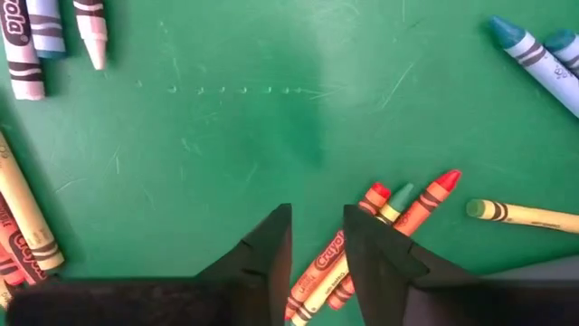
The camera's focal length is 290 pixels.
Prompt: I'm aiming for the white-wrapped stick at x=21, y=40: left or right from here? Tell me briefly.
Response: Left, judging by the image.

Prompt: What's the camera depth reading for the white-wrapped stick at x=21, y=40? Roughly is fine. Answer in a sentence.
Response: The white-wrapped stick at x=21, y=40 sits about 10 cm away.

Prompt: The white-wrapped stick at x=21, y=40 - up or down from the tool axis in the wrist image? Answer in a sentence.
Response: Camera frame says up.

